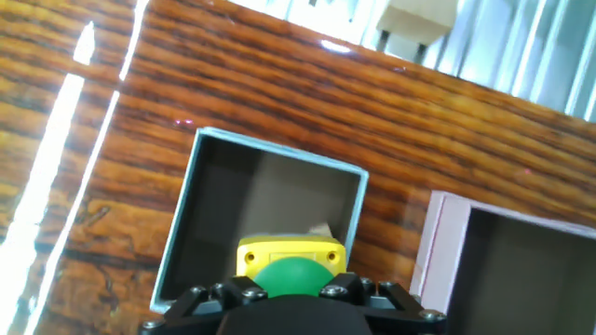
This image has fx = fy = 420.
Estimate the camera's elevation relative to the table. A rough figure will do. 16 inches
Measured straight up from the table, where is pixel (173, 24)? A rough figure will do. 0 inches
